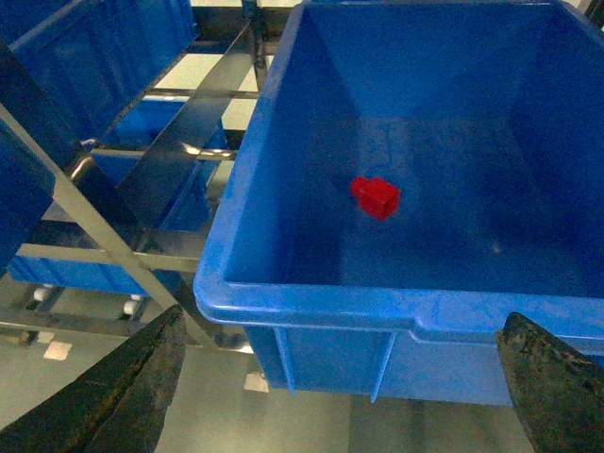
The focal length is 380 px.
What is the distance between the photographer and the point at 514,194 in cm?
49.1

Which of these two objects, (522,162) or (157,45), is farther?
(157,45)

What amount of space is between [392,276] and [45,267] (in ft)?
2.708

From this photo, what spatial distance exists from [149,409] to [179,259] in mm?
387

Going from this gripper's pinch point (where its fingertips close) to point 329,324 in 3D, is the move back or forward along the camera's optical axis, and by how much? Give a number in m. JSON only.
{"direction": "forward", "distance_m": 0.090}

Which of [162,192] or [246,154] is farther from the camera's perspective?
[162,192]

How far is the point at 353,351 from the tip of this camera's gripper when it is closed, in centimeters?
14.4

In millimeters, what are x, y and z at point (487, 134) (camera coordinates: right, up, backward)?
(277, 157, -583)

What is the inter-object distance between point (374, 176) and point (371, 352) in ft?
1.095

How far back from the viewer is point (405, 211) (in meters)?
0.477

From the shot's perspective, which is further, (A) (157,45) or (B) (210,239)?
(A) (157,45)

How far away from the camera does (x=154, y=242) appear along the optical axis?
18.01 inches

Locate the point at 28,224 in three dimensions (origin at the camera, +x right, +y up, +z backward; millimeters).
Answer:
(-346, 14, -460)

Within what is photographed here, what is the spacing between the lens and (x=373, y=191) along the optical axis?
1.494ft

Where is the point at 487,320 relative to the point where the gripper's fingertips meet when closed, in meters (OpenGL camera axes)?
(0.077, -0.018, -0.079)

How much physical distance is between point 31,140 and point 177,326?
0.309m

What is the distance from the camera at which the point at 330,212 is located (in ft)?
1.572

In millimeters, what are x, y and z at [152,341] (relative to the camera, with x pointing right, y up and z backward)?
(-34, -23, -80)

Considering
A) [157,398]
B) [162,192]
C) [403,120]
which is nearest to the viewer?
[157,398]

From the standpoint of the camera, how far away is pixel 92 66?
56.5 cm

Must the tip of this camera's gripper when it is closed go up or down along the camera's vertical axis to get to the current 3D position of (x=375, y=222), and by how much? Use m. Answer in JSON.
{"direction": "up", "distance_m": 0.039}

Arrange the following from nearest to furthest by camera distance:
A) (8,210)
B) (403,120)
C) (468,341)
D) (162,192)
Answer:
(468,341), (8,210), (162,192), (403,120)

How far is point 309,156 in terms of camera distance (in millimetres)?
553

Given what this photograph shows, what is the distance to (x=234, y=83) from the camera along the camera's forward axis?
2.614 ft

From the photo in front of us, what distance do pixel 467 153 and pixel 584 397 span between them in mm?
535

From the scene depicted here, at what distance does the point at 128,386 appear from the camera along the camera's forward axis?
0.070 m

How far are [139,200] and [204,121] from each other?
0.810 ft
